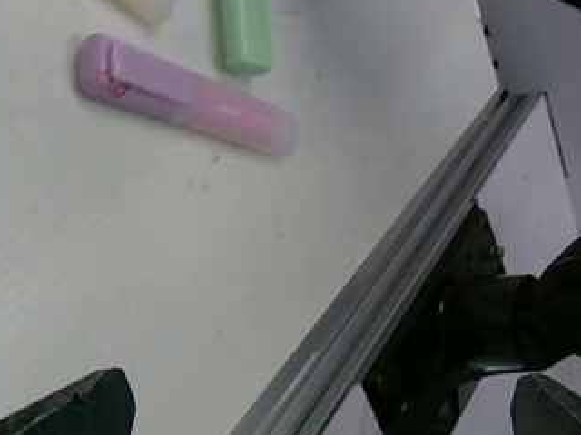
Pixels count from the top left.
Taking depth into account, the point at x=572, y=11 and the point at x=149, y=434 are five hundred twenty-three millimetres apart.
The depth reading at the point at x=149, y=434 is two hundred ninety-two millimetres.
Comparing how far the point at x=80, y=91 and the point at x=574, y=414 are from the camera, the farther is the point at x=80, y=91.
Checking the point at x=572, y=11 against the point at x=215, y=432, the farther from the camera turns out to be the point at x=572, y=11.
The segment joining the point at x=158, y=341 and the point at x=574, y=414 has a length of two hundred seventeen millimetres.
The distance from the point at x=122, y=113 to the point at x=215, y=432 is one hundred forty-four millimetres.
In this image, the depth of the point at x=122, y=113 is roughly three hundred one millimetres.
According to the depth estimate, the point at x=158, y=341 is three hundred one millimetres from the camera.
